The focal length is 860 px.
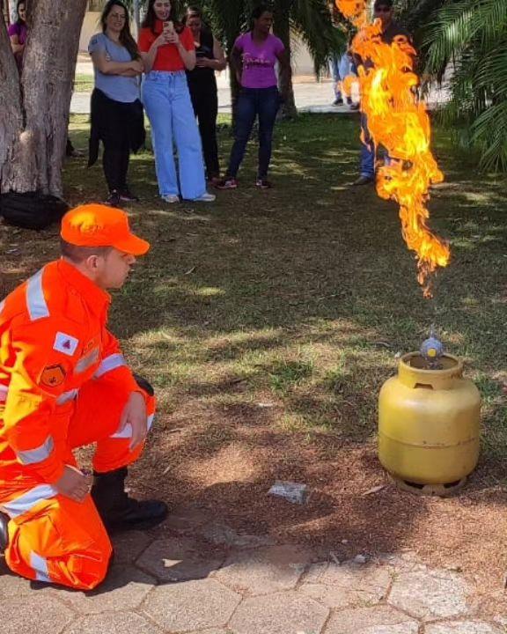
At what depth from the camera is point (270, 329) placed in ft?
17.9

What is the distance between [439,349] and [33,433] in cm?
164

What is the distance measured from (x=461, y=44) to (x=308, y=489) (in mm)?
4800

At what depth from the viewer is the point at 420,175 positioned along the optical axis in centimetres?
402

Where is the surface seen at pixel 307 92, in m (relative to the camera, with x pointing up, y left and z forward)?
(6.20, -1.50, 23.80)

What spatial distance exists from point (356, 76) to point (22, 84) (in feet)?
11.1

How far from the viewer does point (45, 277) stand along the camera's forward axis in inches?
113

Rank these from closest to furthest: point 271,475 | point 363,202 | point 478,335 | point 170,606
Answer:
point 170,606 → point 271,475 → point 478,335 → point 363,202

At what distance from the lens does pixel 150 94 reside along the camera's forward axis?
8.41 metres

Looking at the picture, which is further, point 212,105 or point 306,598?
point 212,105

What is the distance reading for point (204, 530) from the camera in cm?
334

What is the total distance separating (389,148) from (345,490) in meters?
1.92

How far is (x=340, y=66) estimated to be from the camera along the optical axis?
67.3ft

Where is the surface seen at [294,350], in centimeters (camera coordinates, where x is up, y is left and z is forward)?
(-20, -24, 510)

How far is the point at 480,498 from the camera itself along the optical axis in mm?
3488

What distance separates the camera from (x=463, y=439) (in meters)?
3.41

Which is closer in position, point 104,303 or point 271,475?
point 104,303

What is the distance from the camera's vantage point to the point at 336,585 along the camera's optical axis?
117 inches

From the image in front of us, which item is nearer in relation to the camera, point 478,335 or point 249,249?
point 478,335

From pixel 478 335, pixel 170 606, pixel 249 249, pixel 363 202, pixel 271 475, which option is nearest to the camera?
pixel 170 606

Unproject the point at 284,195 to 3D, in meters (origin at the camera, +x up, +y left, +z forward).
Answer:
(1.32, -0.34, 9.41)

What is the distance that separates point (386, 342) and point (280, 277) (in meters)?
1.57

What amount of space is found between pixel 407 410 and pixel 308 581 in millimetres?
792
